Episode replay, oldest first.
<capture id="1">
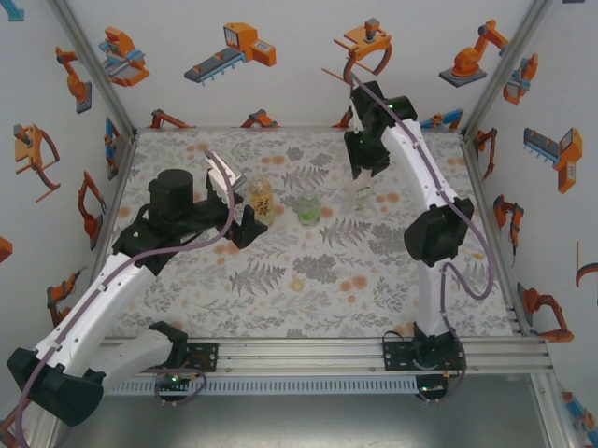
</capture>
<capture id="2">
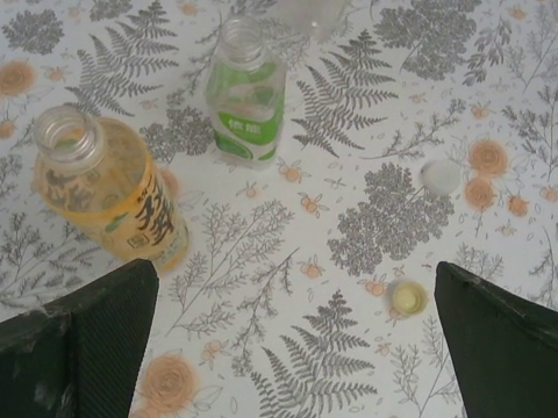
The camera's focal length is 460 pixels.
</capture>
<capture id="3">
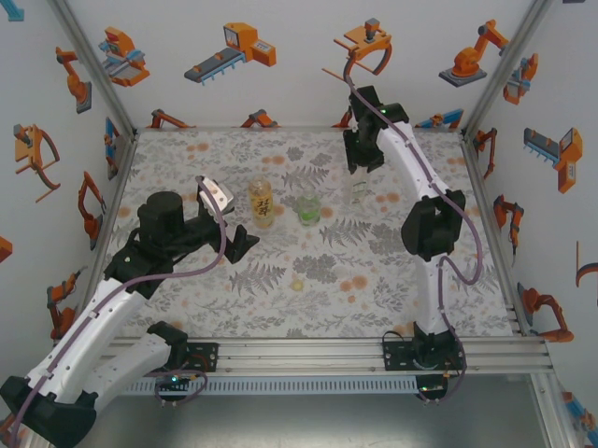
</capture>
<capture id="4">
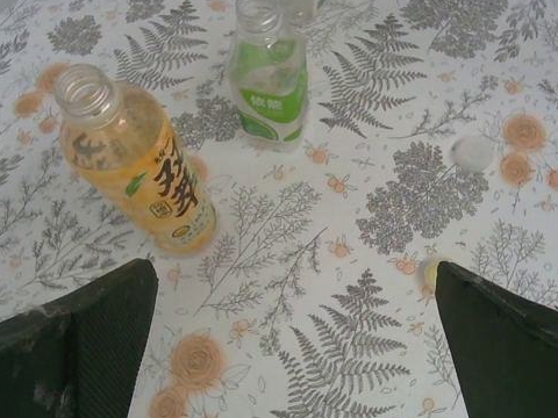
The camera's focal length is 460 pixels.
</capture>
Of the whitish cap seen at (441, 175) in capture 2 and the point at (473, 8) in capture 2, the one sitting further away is the point at (473, 8) in capture 2.
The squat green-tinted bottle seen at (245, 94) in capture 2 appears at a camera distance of 0.325 m.
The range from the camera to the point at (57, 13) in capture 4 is 0.532 m.
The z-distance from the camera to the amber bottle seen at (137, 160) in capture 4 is 0.254 m.
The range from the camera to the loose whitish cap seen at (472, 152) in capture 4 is 0.421 m.
